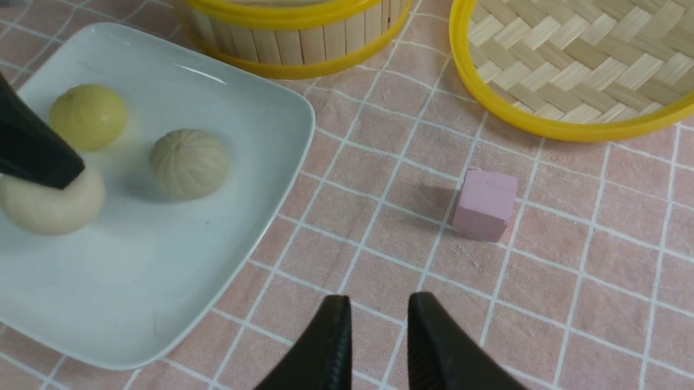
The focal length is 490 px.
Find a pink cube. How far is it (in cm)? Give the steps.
Location: (483, 214)
Opposite edges: (477, 238), (493, 172)
Size in the image = √((493 − 477)² + (238 − 172)²) = 68 px
Actual size ≈ 4.7 cm
Distance = focal length × actual size ÷ size in the image = 490 × 4.7 ÷ 68 = 33.9 cm
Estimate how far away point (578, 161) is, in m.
0.38
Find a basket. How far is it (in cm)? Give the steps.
Location: (285, 42)
Opposite edges: (191, 39), (392, 39)
Size in the image = 392 − 191 = 201 px
Actual size ≈ 17.5 cm
Distance = focal length × actual size ÷ size in the image = 490 × 17.5 ÷ 201 = 42.7 cm
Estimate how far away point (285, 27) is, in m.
0.37
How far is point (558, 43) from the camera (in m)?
0.42
